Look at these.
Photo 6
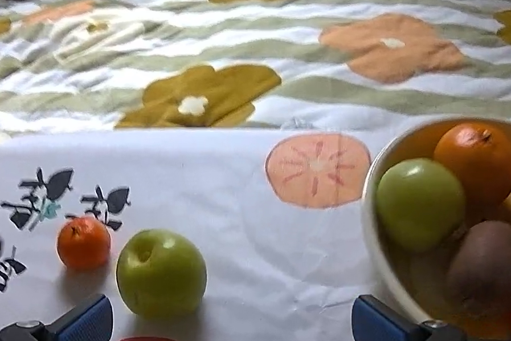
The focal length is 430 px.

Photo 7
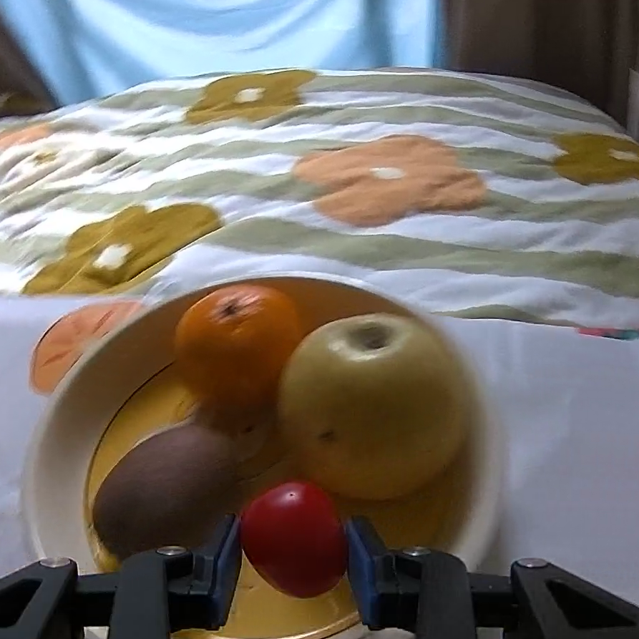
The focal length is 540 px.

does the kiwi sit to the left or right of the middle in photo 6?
right

